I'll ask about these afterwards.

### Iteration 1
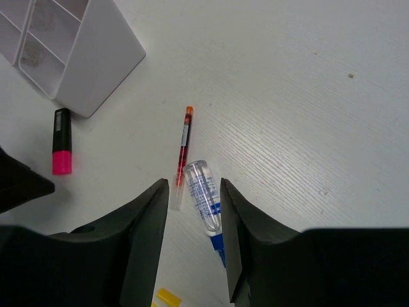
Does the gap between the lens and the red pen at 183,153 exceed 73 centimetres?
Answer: no
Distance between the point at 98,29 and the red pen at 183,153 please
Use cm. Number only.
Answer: 18.6

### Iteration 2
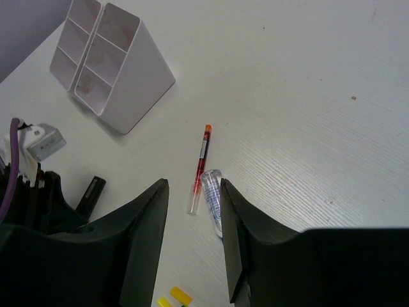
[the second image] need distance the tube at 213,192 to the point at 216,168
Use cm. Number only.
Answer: 5.3

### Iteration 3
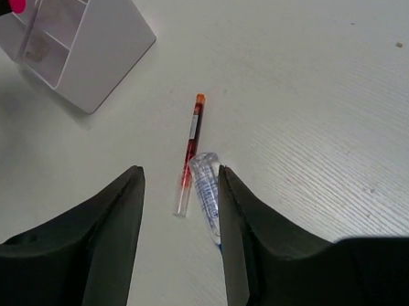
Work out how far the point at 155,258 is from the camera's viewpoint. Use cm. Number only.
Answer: 37.2
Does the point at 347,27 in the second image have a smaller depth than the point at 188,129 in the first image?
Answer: no
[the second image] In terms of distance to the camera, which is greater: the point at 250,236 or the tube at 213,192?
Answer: tube at 213,192
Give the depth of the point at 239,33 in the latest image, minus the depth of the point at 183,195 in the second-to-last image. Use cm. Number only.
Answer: 6.2
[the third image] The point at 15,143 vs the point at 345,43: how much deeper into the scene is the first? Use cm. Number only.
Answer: 12.3
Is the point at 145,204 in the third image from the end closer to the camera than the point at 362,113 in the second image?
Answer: yes
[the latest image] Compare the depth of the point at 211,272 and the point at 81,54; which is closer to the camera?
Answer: point at 211,272
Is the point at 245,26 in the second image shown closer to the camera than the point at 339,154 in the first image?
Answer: no
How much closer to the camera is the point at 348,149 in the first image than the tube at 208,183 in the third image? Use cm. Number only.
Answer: 5.0
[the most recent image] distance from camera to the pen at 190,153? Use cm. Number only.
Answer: 39.5
